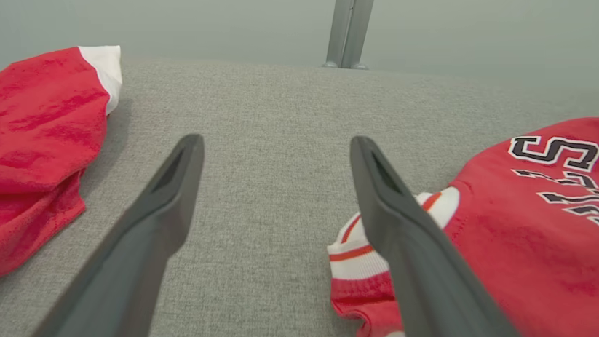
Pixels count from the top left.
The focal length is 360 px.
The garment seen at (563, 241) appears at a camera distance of 17.2 centimeters.
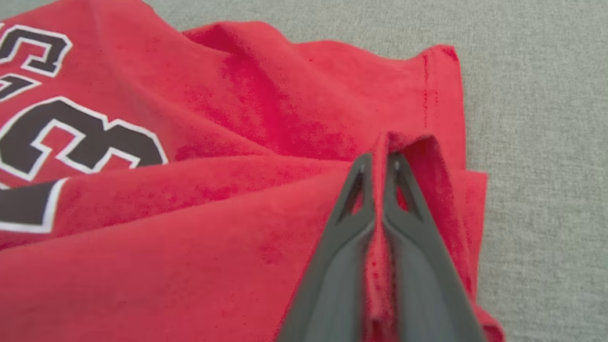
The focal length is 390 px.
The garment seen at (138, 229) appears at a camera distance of 12.9 centimeters.
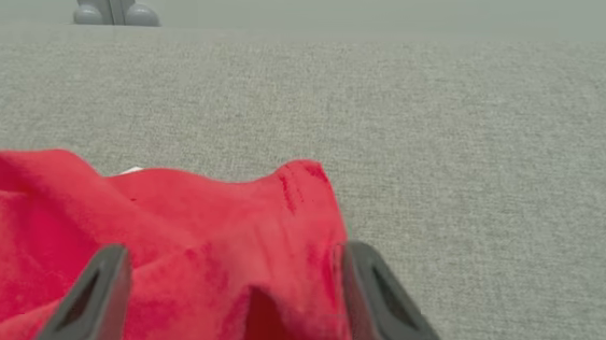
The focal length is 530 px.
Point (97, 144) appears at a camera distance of 22.6 centimeters.
